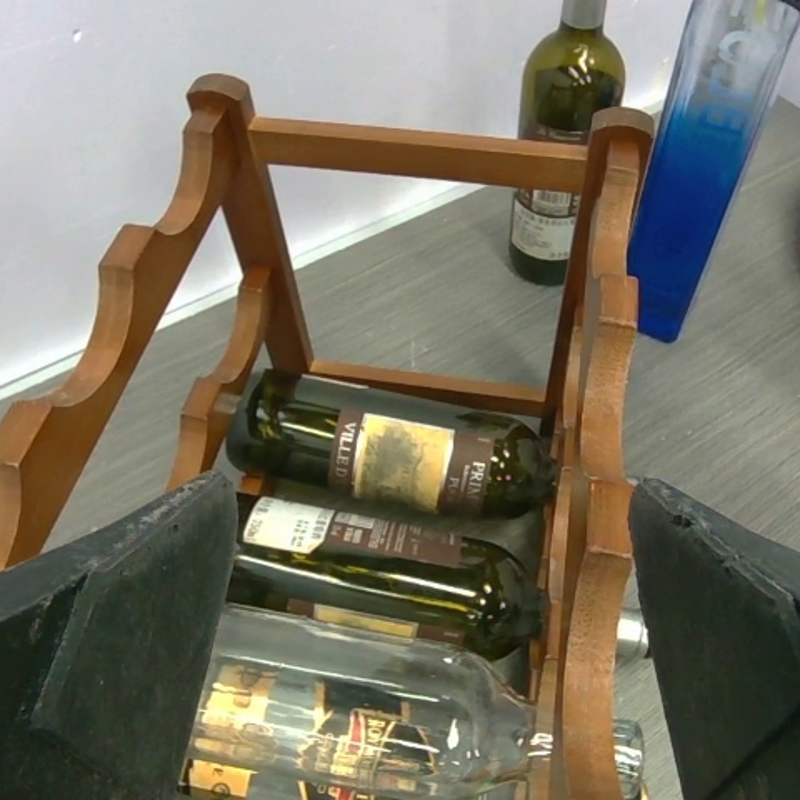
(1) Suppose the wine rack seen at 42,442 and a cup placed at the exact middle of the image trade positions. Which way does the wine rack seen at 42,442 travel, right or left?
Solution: Right.
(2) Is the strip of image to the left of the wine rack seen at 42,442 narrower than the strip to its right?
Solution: Yes.
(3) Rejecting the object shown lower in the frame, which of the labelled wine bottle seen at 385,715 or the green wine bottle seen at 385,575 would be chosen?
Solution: The green wine bottle.
